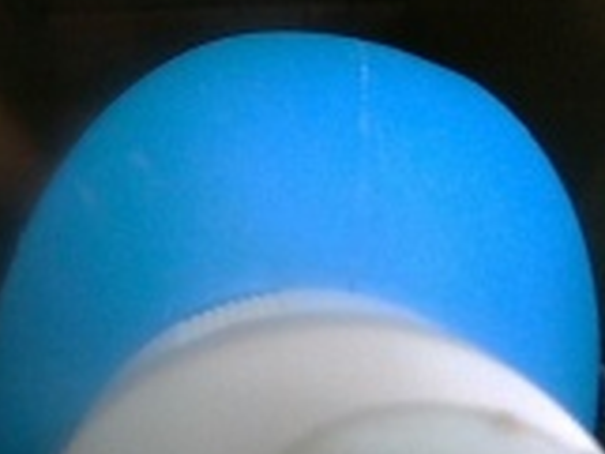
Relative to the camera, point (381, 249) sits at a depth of 7.2 cm.
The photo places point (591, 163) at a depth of 10.0 cm.
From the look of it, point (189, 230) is 7.2 cm from the camera.
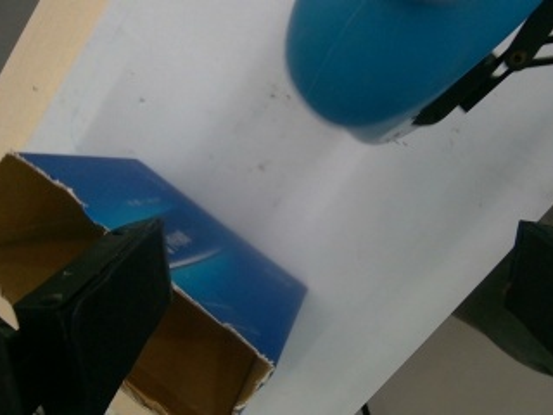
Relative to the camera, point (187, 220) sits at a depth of 37.3 cm.
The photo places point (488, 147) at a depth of 36.3 cm.
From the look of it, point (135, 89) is 42.9 cm from the camera.
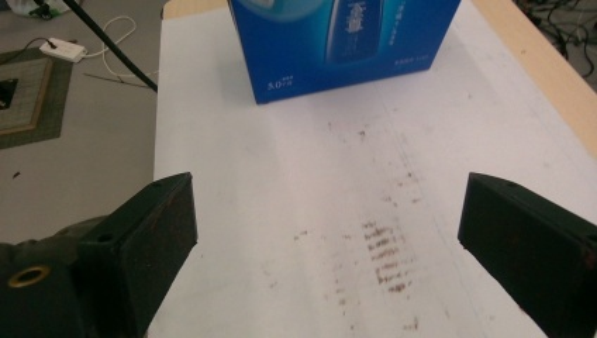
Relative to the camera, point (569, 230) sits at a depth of 6.3 cm.
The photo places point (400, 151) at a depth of 36.4 cm.
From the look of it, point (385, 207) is 33.2 cm from the camera.
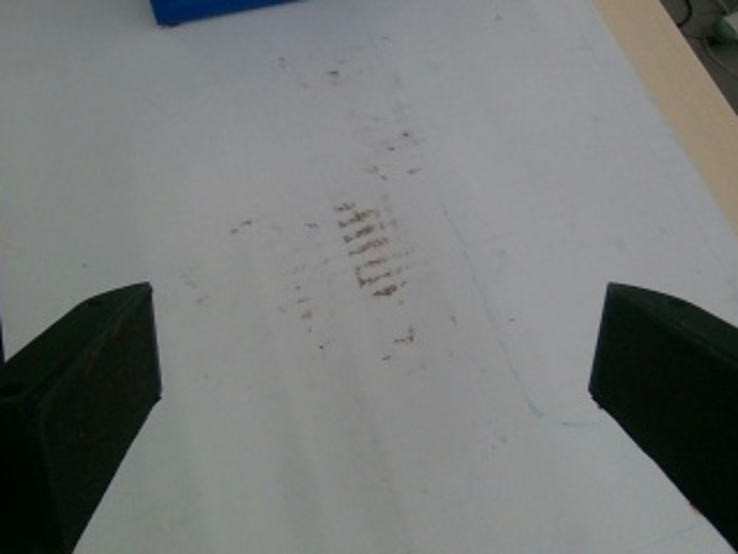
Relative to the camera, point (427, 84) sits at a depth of 39.8 cm.
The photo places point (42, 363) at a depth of 6.3 cm.
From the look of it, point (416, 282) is 34.0 cm from the camera.
